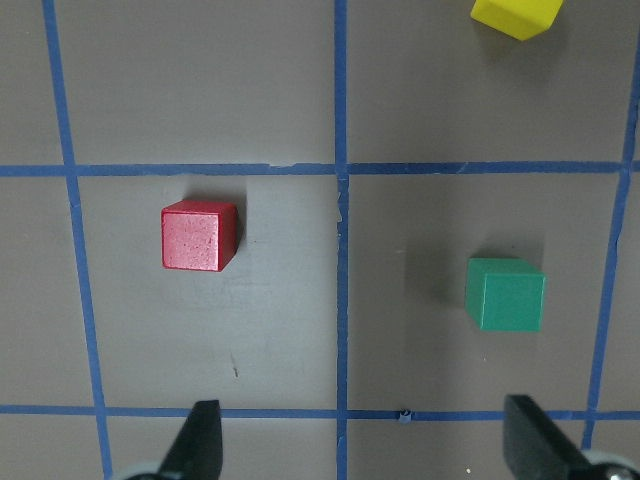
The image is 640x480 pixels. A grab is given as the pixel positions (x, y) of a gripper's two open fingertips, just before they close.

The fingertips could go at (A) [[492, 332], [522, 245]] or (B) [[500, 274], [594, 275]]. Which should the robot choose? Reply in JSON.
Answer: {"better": "A", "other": "finger_hits_object"}

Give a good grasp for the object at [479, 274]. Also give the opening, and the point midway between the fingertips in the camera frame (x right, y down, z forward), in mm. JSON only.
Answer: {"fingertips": [[454, 290], [545, 295]], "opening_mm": 78, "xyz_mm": [152, 44, 398]}

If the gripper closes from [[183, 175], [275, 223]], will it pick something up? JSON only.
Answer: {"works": false, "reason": "slips"}

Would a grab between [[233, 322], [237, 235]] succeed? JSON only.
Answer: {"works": false, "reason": "finger_hits_object"}

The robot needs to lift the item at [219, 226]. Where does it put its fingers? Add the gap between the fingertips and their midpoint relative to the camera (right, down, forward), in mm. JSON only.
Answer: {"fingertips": [[155, 210], [247, 256]], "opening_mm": 86, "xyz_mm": [-102, -7, 394]}

